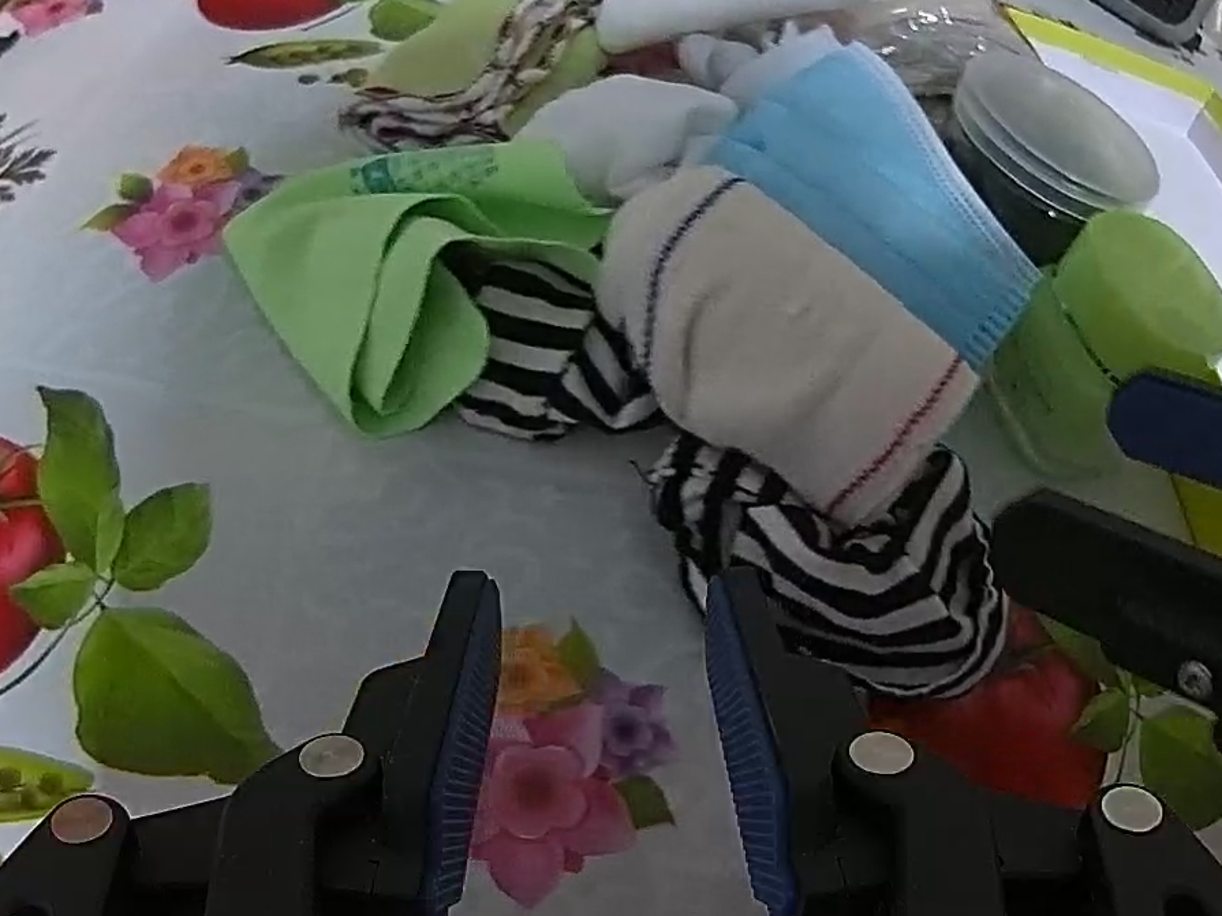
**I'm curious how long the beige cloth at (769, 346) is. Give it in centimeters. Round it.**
close to 8cm

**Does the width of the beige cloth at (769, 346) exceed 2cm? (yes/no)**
yes

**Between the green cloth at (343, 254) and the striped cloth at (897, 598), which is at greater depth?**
I'd go with the green cloth.

